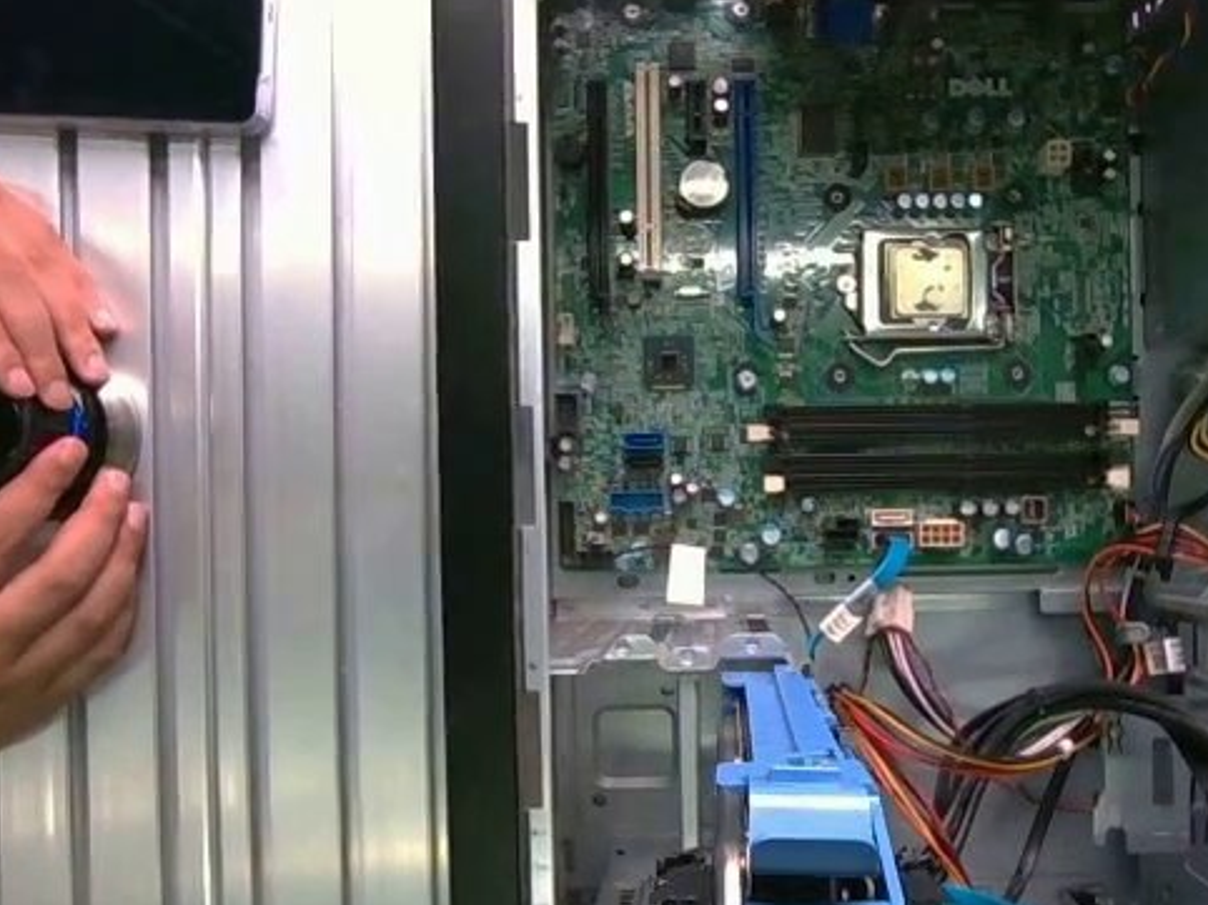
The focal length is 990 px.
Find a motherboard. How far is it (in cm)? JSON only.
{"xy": [843, 226], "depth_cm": 41.9}
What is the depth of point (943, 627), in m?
0.43
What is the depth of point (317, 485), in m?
0.44
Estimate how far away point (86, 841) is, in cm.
43.5
